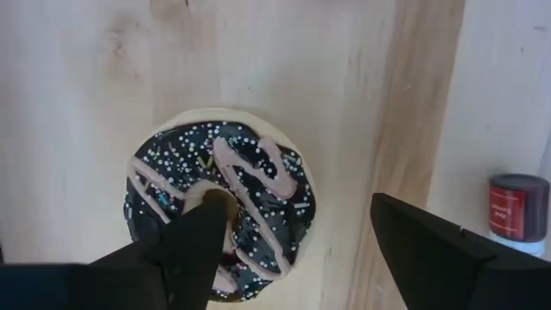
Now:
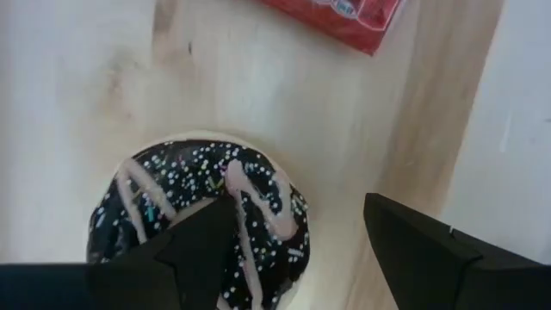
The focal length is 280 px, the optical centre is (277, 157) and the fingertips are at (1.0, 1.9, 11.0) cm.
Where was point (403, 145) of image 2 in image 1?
[399, 72]
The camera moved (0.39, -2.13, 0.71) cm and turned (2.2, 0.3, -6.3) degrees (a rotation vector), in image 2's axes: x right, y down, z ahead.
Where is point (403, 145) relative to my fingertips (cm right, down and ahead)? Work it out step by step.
Match in image 1: (399, 72)
Lens distortion: small
Without the rotation = (399, 72) rotated by (-2.2, -0.3, 6.3) degrees = (404, 97)
Disparity in y = 97 - 145 = -48 px
Pixels from centre = 97 - 157 = -60 px
Depth = (focal length * move down - pixels from centre * move ahead) / disparity = (280 * (-2.13) - (-60) * 0.71) / (-48) = (-596.4 - (-42.6)) / (-48) = -553.8 / (-48) = 11.5 cm
Right of the camera = (x - centre x) * depth / focal length = (403 - 277) * 11.5 / 280 = 5.2 cm
Down from the camera = (y - centre y) * depth / focal length = (145 - 157) * 11.5 / 280 = -0.5 cm
From the fingertips = (right, down, depth) - fingertips = (5.2, -0.5, 11.5) - (1.0, 1.9, 11.0) = (4.2, -2.4, 0.5) cm
If I closed now, would that point be between the fingertips? no
